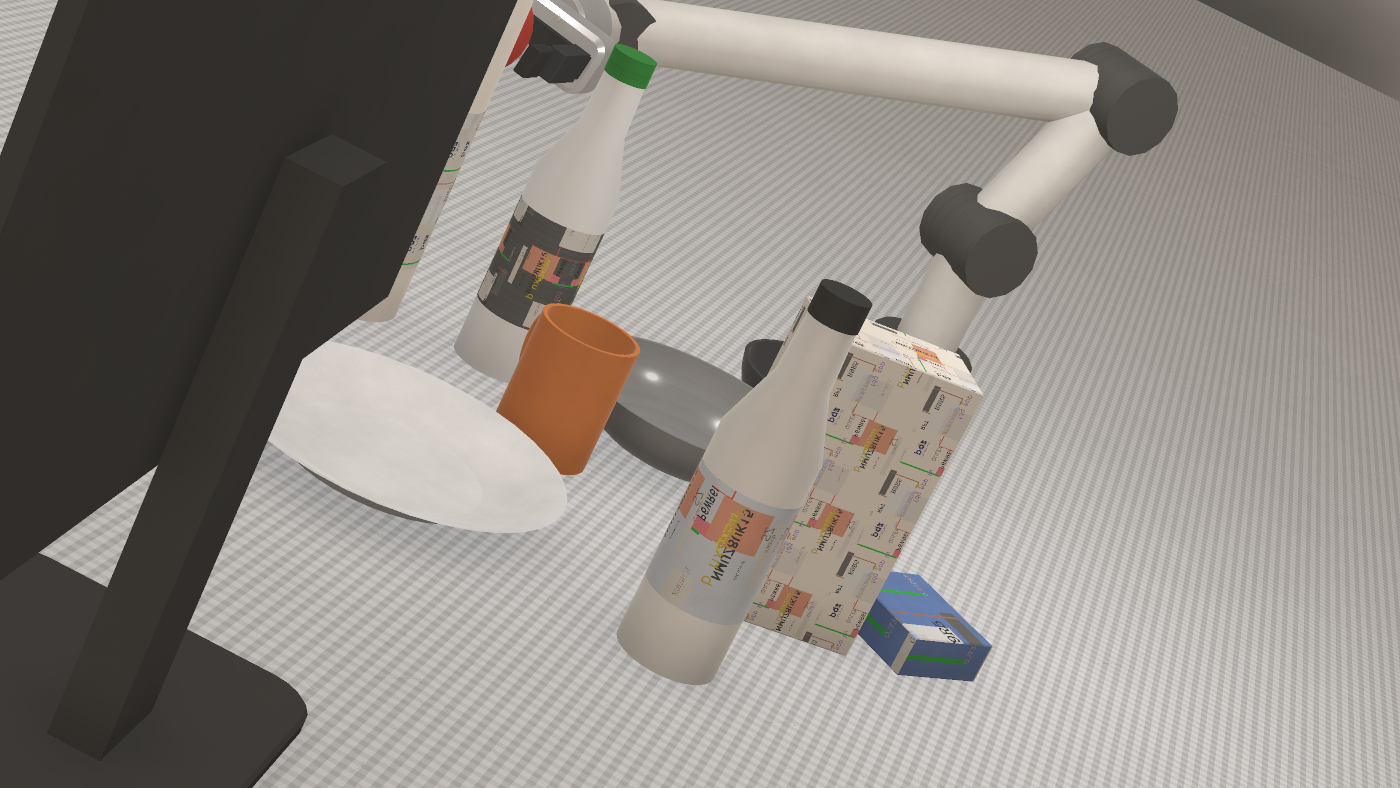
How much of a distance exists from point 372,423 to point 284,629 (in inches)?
11.13

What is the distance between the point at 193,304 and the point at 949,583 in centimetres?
84.9

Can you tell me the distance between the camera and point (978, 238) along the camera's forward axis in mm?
1996

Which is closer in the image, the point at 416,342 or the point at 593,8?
the point at 416,342

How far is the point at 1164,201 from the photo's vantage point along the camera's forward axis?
10.933 ft

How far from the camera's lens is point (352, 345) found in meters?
1.61

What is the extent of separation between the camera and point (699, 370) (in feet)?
5.73

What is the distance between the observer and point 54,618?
112.9cm

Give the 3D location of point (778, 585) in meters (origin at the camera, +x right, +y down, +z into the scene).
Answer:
(0.046, 0.112, 1.481)

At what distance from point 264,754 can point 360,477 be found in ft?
1.11

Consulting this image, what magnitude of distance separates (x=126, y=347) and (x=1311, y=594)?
135.7cm

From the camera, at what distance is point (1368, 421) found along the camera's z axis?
2691mm

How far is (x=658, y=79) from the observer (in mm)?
2670

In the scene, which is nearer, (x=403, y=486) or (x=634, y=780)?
(x=634, y=780)

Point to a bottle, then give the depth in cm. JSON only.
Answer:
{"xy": [556, 221], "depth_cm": 162.9}

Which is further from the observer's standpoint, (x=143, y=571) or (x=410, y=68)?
(x=410, y=68)

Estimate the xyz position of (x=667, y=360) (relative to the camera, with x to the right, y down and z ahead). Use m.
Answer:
(-0.022, -0.023, 1.743)

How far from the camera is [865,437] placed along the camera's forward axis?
1450 mm
